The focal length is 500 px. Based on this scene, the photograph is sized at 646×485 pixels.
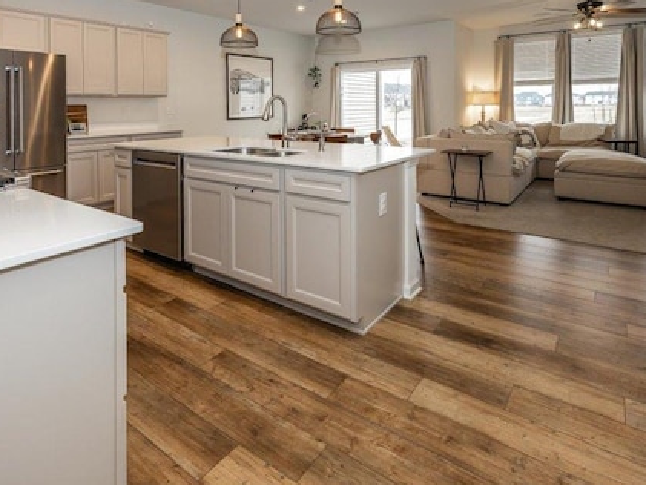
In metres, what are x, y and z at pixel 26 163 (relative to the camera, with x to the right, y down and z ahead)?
(-2.63, -0.70, 4.33)

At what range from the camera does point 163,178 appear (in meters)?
3.68

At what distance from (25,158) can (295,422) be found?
3.72m

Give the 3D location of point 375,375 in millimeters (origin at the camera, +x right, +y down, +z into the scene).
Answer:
(235, 601, 2345)

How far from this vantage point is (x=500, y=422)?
79.1 inches

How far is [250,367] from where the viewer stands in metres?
2.39

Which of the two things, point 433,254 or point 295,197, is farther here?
point 433,254

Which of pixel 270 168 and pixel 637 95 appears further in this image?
pixel 637 95

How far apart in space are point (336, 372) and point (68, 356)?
139 centimetres

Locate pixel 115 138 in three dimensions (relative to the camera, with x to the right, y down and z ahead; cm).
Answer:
(-236, -118, 557)

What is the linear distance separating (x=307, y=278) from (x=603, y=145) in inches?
271

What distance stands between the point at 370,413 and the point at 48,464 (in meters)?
1.21

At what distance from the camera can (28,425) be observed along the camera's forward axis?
1141 millimetres

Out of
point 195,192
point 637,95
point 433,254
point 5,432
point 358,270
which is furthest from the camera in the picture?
point 637,95

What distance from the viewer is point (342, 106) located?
30.8 ft

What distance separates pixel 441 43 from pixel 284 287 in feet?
21.4

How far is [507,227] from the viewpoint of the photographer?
5.01m

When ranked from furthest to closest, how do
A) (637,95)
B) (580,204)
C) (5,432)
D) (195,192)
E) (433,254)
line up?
(637,95) → (580,204) → (433,254) → (195,192) → (5,432)

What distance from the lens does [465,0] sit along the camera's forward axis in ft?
21.4

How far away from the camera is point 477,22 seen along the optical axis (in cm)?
815

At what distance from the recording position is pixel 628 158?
5828mm

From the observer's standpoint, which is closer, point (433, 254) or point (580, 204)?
point (433, 254)

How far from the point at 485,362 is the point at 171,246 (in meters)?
2.36
